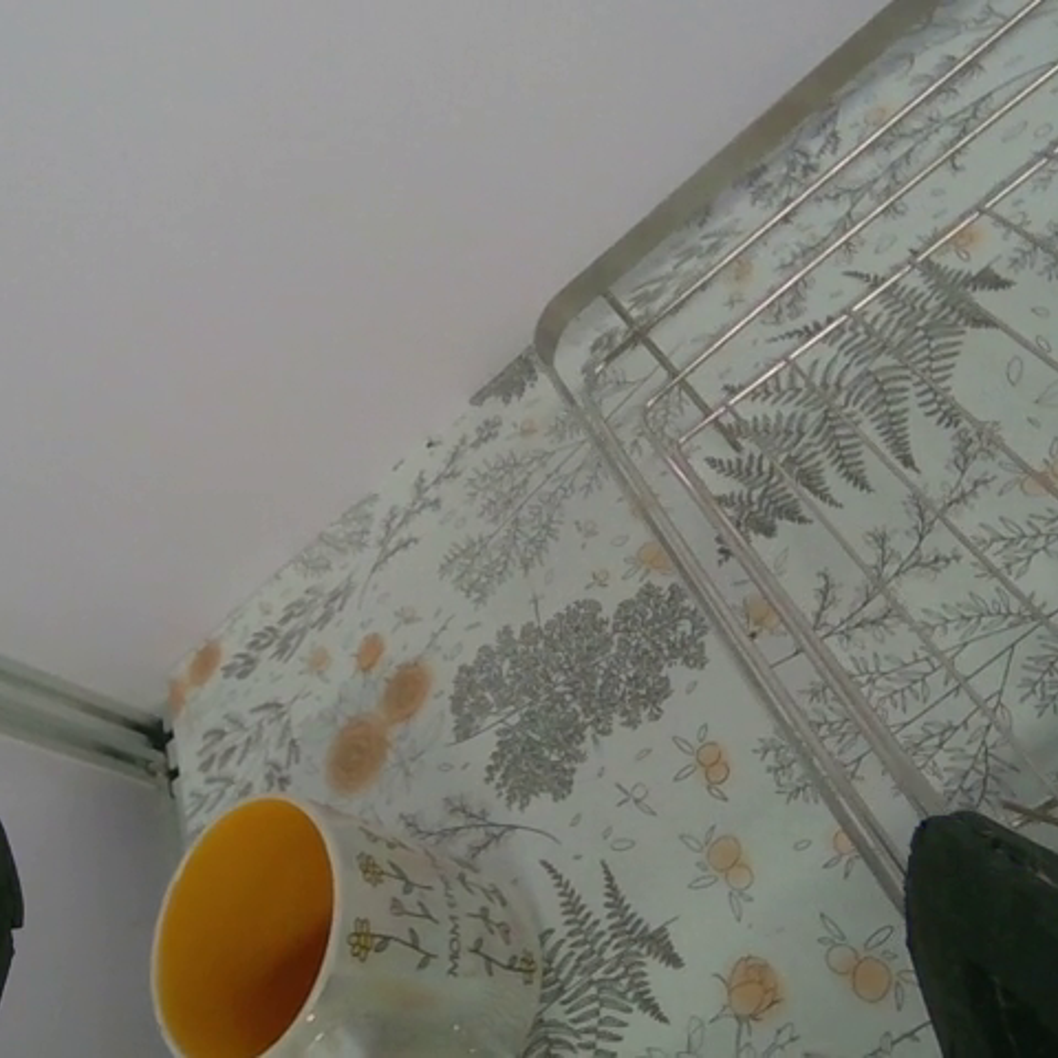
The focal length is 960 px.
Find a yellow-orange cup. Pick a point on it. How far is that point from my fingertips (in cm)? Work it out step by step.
Where the fingertips would meet: at (454, 871), depth ≈ 9.5 cm
Yellow-orange cup: at (344, 946), depth ≈ 28.2 cm
Forward = object depth − fingertip depth = 28.2 − 9.5 = 18.7 cm
Right of the fingertips ≈ -2.9 cm
Down from the fingertips ≈ 9.0 cm
Straight-line distance = √(forward² + right² + down²) = √(18.7² + (-2.9)² + 9.0²) = 21.0 cm
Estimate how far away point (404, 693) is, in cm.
47.6
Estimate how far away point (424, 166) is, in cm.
45.0
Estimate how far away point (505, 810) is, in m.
0.41
